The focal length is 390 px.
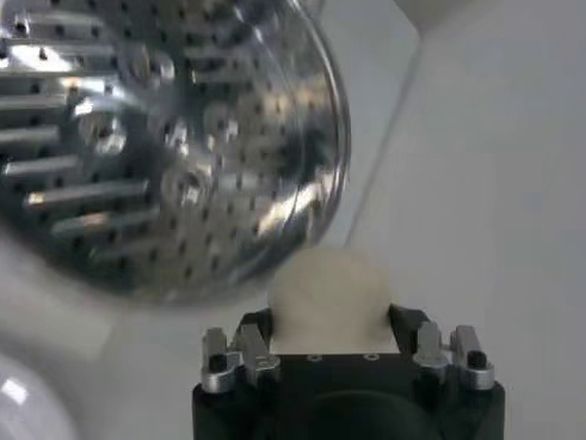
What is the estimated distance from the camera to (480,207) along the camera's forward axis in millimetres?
488

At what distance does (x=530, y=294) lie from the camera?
1.273 feet

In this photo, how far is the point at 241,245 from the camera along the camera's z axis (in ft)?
1.227

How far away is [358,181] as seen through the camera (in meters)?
0.667

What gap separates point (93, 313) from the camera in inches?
10.26

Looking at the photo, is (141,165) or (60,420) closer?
(141,165)

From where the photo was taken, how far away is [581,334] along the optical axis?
337mm

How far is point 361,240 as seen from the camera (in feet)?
2.069

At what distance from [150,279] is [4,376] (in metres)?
0.175

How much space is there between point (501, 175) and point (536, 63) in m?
0.187

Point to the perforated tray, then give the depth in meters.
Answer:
[133, 132], 0.336 meters

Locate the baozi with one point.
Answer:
(328, 303)

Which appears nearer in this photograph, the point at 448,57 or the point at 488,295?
the point at 488,295

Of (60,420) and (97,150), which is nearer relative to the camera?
(97,150)

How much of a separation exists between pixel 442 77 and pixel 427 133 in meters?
0.131

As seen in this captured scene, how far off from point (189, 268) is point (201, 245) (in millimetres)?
23

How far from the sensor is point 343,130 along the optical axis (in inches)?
14.84

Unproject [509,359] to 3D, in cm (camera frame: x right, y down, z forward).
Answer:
(21.4, 13.8, 37.3)

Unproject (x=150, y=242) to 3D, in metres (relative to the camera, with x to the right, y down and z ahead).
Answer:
(-0.119, 0.019, 0.336)
